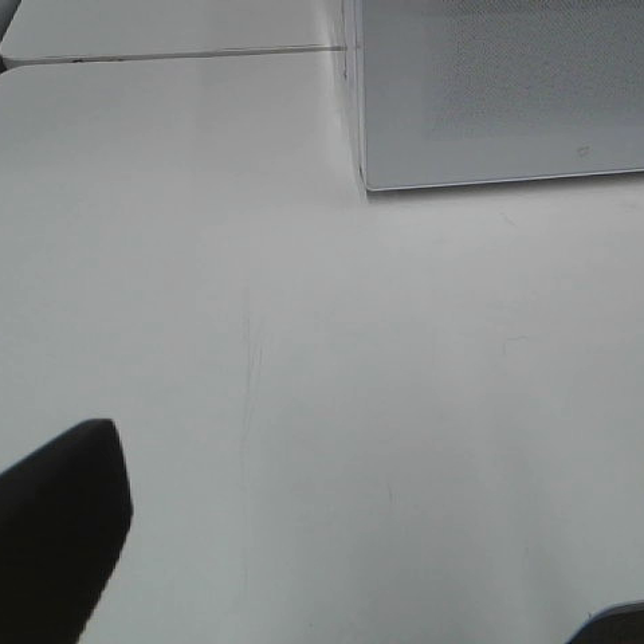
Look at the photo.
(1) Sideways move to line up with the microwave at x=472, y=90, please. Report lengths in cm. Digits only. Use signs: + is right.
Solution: 5.7
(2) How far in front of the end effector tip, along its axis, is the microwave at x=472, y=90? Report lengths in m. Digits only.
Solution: 0.373
